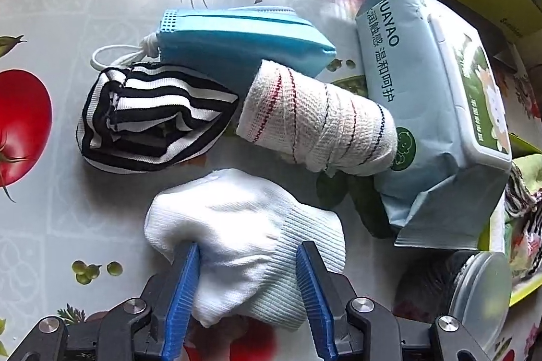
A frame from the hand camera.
Question: For this image, determine the depth of the bench at (22, 237). A rough figure will do.
Answer: Its depth is about 12 centimeters.

Question: What would you say the width of the bandage roll at (319, 126) is? A rough figure will do.
Answer: Roughly 4 centimeters.

Question: Give the depth of the folded blue face mask at (243, 38) relative to the camera. A rough figure will do.
Answer: I'd estimate 12 centimeters.

Question: Camera-to-striped black-and-white sock at (151, 122) range? A rough figure will do.
Answer: Its depth is about 12 centimeters.

Question: Using depth, how far is the striped black-and-white sock at (151, 122) from the bunched white sock at (243, 227)? A rough figure will do.
Answer: My estimate is 6 centimeters.

